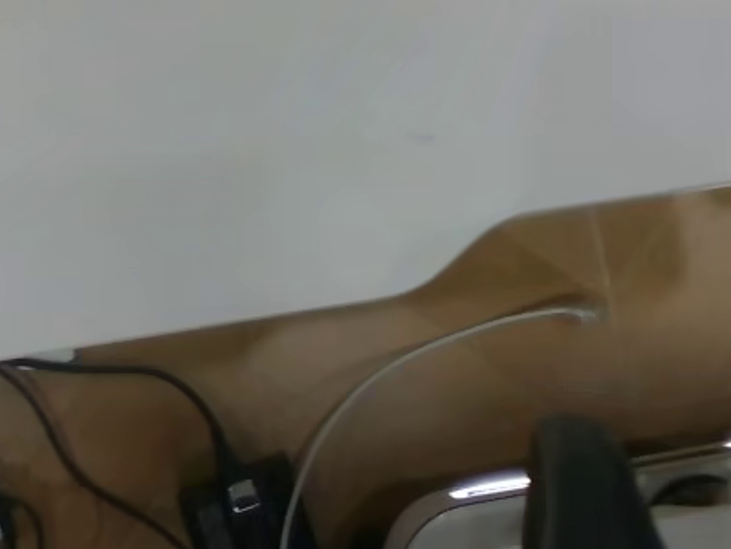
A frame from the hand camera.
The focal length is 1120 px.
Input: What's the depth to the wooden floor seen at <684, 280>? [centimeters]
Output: 128.8 centimeters.
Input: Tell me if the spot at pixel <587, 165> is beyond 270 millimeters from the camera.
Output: yes
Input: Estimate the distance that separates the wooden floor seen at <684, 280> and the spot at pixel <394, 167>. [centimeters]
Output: roughly 91.7 centimeters
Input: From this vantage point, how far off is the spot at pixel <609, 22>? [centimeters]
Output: Estimated at 45.2 centimeters.
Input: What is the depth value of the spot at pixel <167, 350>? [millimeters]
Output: Depth: 1223 millimeters.
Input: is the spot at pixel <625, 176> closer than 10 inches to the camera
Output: no
